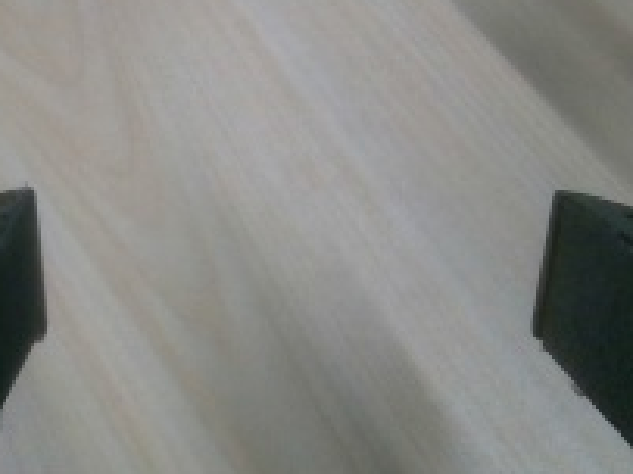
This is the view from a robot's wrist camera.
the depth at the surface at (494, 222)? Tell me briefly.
160 mm.
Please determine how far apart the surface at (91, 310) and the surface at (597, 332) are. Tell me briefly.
It comes to 101 mm.
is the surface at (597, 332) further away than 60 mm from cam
Yes
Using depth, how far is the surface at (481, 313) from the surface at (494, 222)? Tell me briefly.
Roughly 21 mm.
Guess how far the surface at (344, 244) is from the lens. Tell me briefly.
156 mm from the camera.
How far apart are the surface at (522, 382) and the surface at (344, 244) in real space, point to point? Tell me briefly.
That's roughly 46 mm.
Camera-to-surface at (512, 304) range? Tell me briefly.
I'd say 154 mm.
